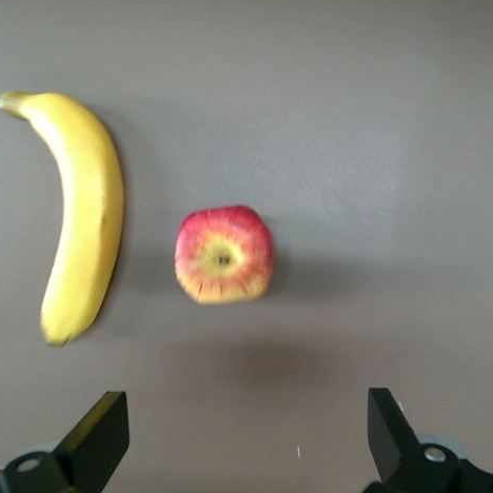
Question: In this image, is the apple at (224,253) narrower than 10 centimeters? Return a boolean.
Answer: True

